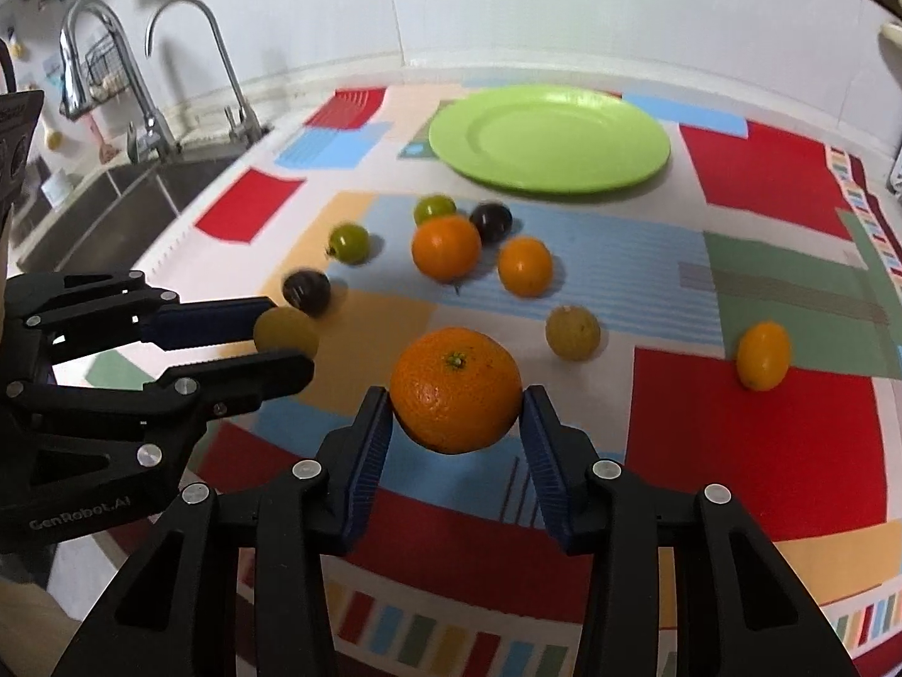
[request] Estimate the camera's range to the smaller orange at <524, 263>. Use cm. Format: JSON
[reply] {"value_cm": 20}
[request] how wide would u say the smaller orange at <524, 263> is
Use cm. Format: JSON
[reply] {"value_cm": 3}
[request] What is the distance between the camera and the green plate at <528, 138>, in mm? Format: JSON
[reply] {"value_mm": 332}
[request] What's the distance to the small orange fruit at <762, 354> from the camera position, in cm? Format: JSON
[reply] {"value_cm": 14}
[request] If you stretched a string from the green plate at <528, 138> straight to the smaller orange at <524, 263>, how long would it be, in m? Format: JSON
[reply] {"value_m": 0.18}
